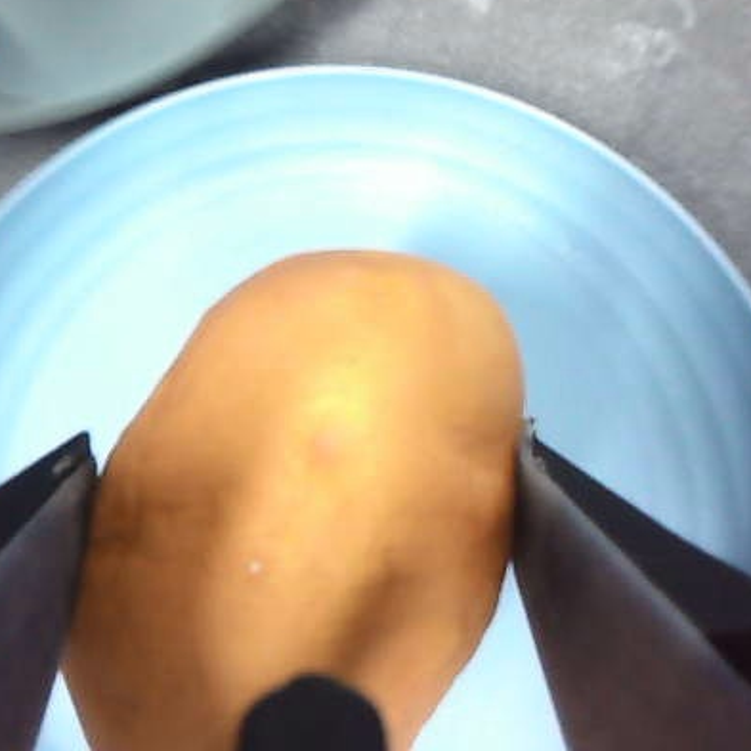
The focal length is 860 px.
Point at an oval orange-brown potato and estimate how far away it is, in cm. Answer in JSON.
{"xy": [304, 511], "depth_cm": 9.8}
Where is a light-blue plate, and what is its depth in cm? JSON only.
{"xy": [48, 325], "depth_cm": 21.1}
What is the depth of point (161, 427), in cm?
11.4
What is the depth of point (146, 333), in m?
0.212
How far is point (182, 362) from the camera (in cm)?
12.3
